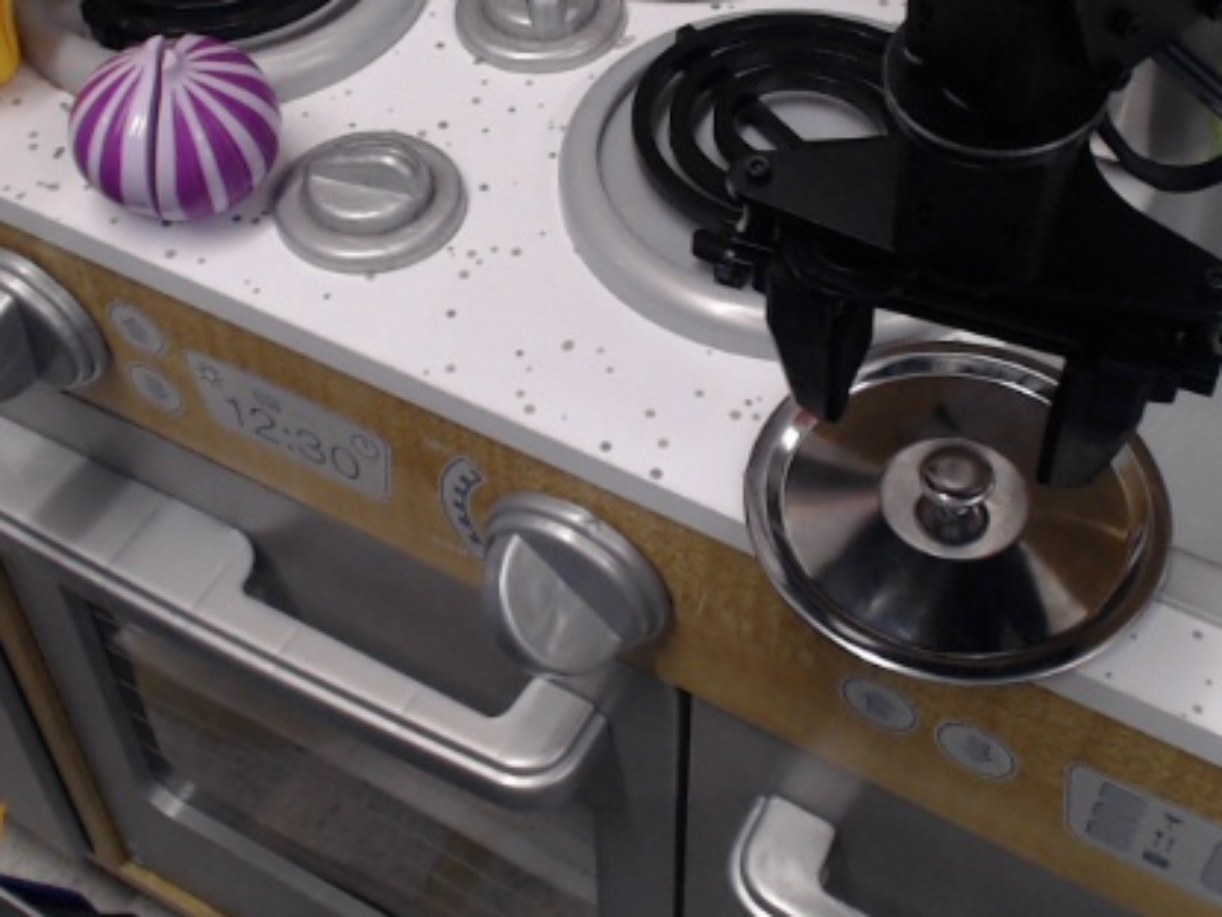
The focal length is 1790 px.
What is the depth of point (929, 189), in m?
0.329
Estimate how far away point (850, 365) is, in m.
0.401
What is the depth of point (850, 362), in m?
0.400
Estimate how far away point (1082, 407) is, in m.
0.355
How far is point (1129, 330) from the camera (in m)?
0.346
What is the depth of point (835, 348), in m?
0.376
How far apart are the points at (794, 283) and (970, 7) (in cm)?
8.8
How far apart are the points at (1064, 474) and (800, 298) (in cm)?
7.0
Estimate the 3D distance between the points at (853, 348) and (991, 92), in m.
0.110
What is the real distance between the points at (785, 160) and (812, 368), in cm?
4.8
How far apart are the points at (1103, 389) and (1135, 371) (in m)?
0.008
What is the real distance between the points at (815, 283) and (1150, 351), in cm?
6.6
